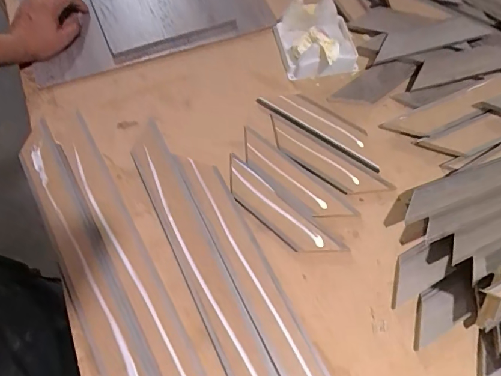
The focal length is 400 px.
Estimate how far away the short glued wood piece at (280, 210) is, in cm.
48.2
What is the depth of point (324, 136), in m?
0.554
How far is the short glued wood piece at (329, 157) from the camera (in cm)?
52.2
